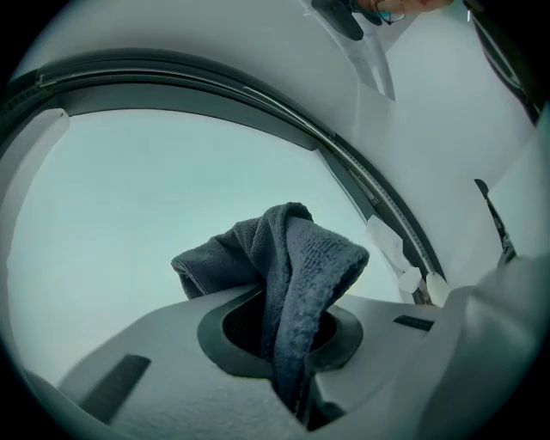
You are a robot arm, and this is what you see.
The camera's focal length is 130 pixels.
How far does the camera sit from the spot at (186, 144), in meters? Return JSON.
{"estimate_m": 0.172}
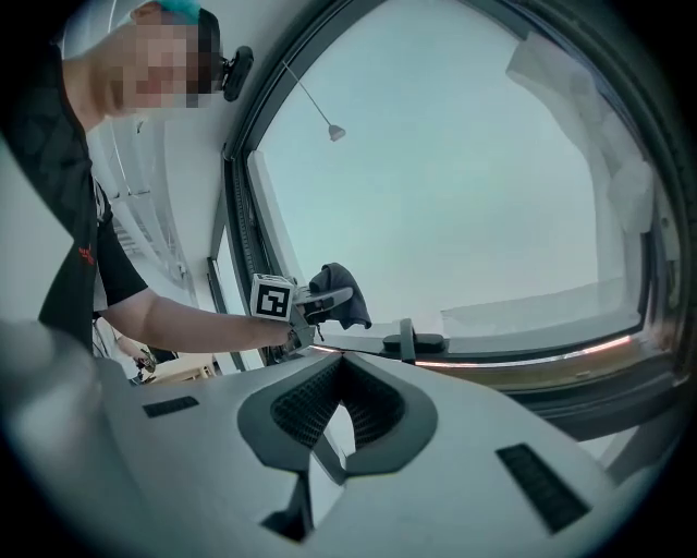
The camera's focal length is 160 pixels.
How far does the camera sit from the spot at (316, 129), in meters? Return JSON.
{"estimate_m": 0.334}
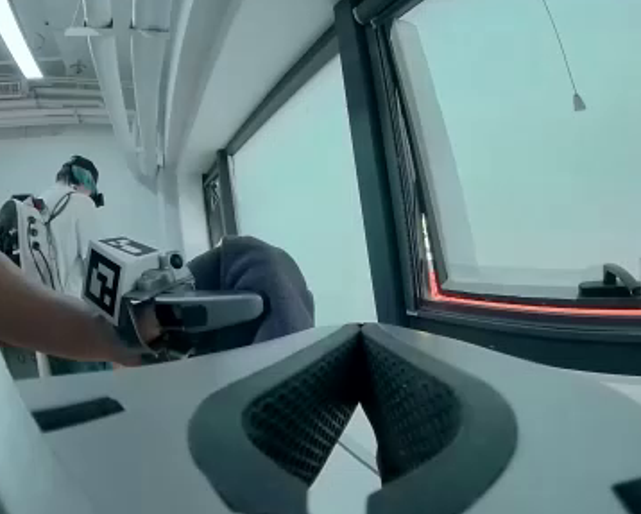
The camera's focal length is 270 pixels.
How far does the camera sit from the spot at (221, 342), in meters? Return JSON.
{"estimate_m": 0.265}
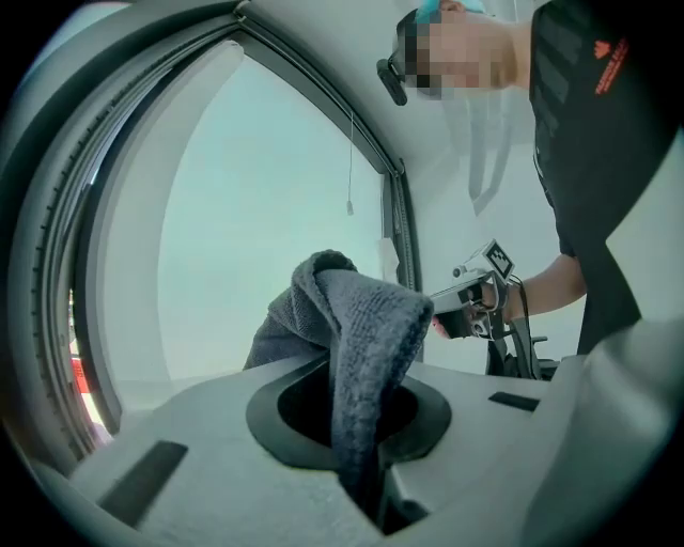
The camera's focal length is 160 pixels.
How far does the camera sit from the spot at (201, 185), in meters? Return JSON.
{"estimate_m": 0.189}
